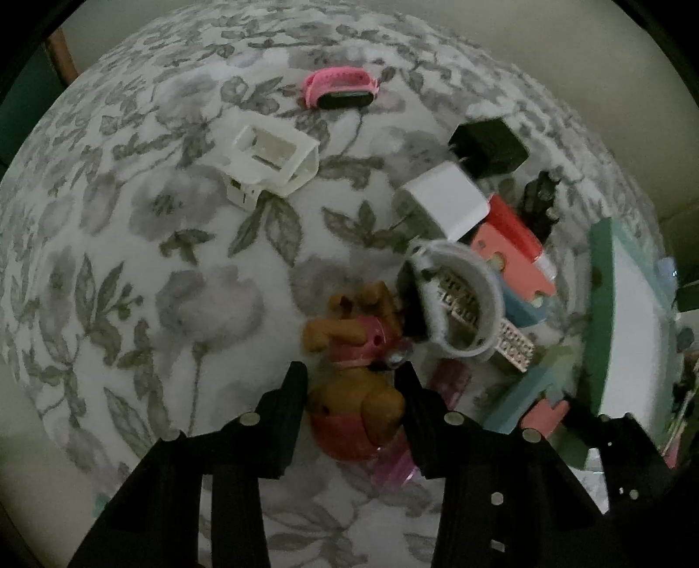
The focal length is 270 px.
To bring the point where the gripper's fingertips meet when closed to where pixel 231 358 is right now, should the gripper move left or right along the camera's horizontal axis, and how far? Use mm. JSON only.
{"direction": "left", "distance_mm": 60}

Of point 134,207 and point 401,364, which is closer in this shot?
point 401,364

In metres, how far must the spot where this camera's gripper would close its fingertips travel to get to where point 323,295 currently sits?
0.041

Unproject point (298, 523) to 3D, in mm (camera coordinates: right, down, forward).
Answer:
(-28, 127, 111)

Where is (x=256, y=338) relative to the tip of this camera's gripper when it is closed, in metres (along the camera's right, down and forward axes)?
(-0.047, -0.015, 0.000)

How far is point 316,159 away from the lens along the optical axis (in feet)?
0.461

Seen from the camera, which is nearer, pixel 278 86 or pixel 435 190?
pixel 435 190

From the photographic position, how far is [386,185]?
15.9 centimetres

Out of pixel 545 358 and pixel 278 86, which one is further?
pixel 278 86

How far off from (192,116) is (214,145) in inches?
2.03

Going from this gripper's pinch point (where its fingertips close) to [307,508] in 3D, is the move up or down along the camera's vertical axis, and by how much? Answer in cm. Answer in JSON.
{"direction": "down", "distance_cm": 8.0}

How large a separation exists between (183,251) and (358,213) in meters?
0.106

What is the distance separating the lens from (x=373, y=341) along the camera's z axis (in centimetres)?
11.1

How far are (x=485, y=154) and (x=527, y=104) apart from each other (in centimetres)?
21.8

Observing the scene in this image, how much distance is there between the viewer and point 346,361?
10.9 centimetres

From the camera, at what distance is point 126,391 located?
0.112 metres

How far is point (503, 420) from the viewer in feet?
0.384

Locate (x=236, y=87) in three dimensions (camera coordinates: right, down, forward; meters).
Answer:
(-0.097, -0.185, 0.163)

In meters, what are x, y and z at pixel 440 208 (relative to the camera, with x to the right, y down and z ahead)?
(0.049, -0.049, 0.131)

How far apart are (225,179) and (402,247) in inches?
4.52

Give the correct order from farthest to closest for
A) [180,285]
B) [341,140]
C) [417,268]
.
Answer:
[341,140] → [180,285] → [417,268]

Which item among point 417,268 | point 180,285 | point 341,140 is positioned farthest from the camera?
point 341,140

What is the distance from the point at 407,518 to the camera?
0.392ft

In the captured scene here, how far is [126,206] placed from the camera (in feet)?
0.436

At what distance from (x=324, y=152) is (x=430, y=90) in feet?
0.443

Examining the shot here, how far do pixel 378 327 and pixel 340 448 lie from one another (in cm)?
5.4

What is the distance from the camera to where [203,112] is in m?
0.154
